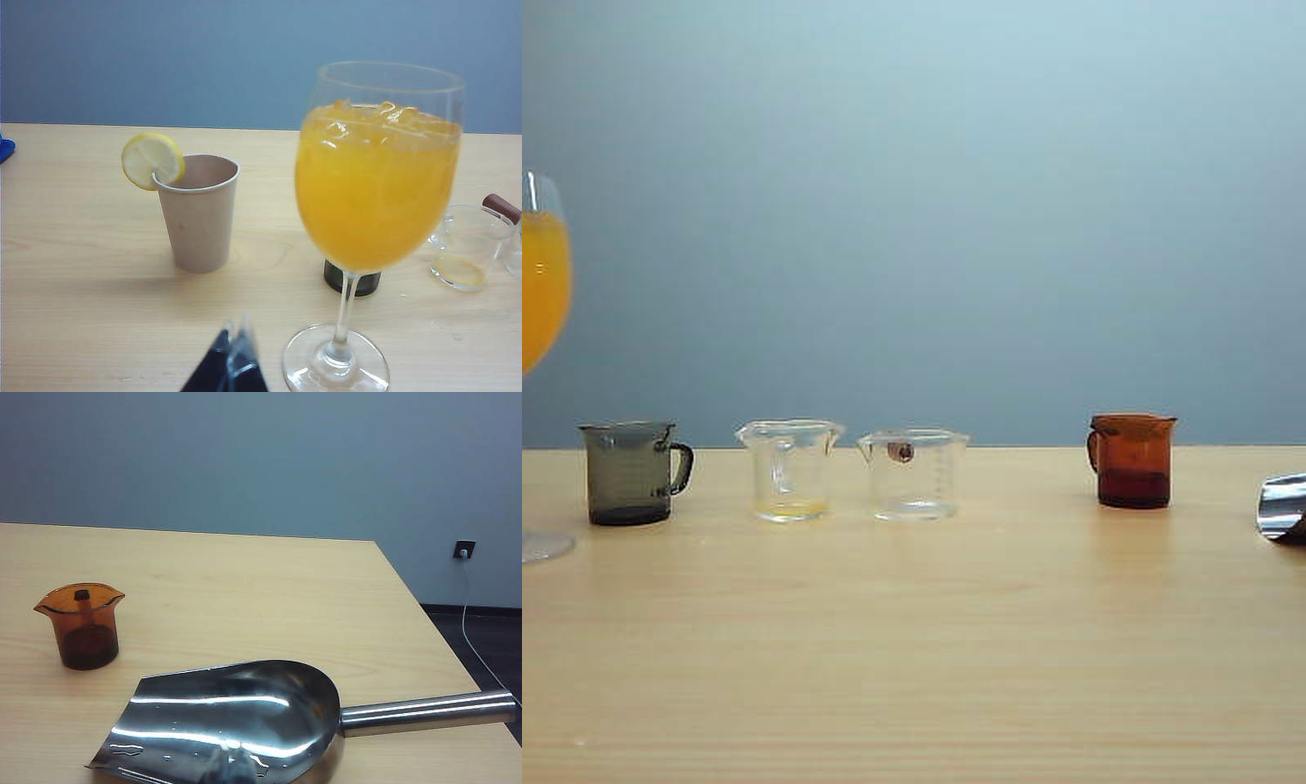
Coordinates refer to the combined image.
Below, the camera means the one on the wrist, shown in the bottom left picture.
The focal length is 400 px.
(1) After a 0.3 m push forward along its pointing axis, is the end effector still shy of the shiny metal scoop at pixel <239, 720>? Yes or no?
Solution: no
